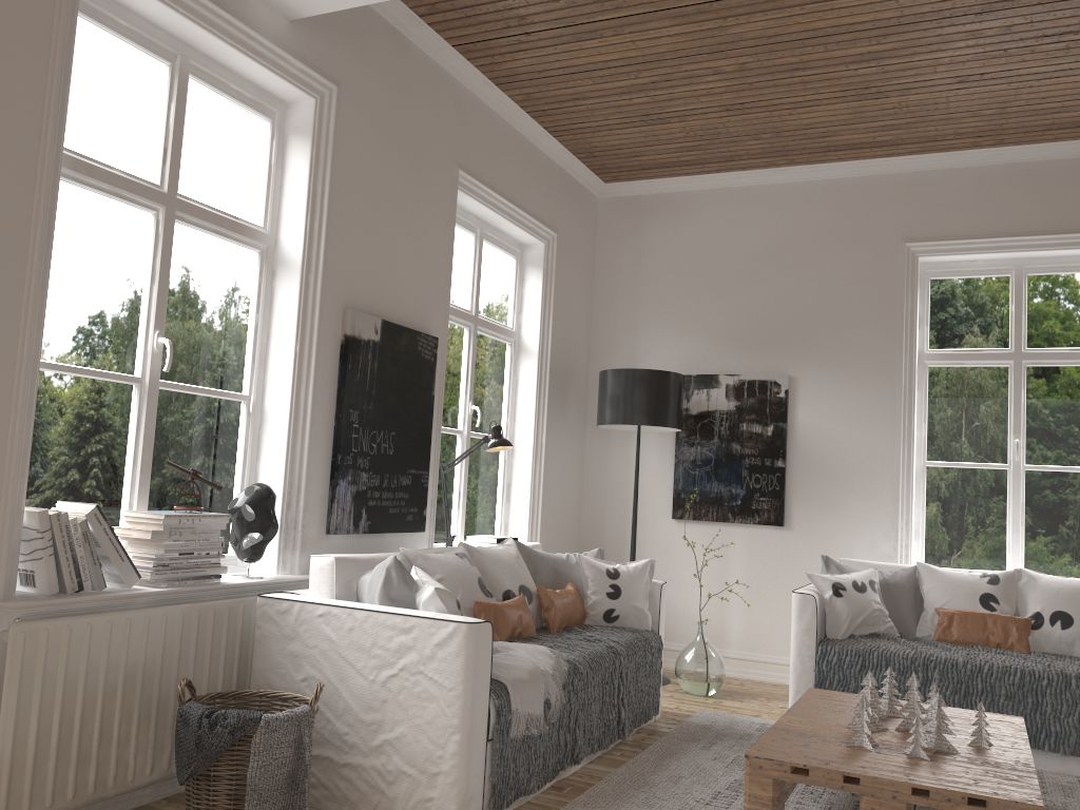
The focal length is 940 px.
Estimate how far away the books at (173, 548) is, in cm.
309.3
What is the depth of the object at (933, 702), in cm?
330.4
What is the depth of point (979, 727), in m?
2.996
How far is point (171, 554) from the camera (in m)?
3.078
